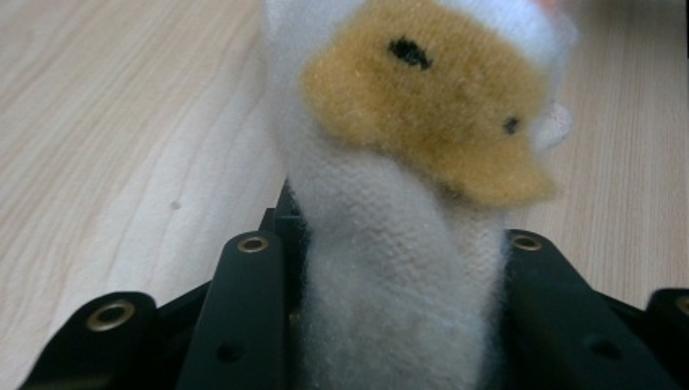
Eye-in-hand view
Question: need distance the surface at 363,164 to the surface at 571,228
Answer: 15 cm.

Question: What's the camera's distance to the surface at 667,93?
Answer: 21 cm.

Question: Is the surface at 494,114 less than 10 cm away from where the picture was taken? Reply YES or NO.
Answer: YES.

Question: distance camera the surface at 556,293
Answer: 6 cm.

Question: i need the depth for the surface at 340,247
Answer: 7 cm.

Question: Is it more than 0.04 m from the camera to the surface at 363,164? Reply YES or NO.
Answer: YES.

